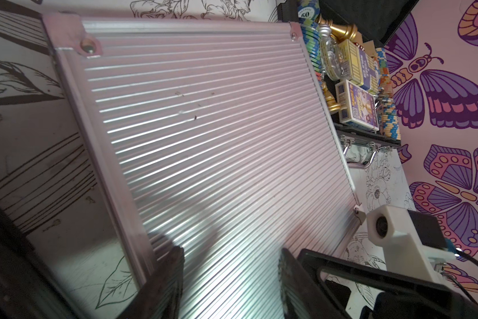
Please find the distance between the small silver ribbed aluminium case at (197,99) and the gripper's fingertips. Answer in meters. Roughly is fine.
=> ~0.09m
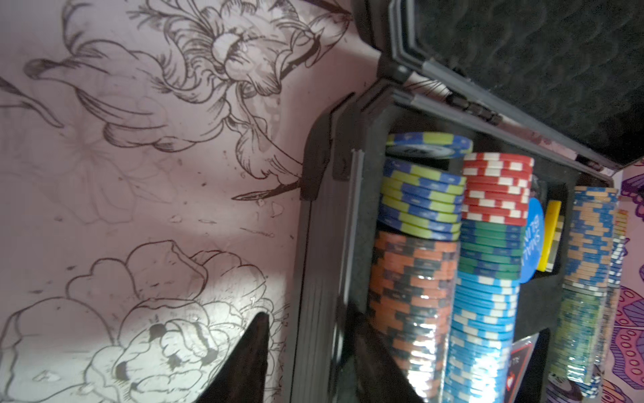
Please find the distance between the case lid and the gripper's fingertips. Answer in meters. Roughly is fine.
=> ~0.18m
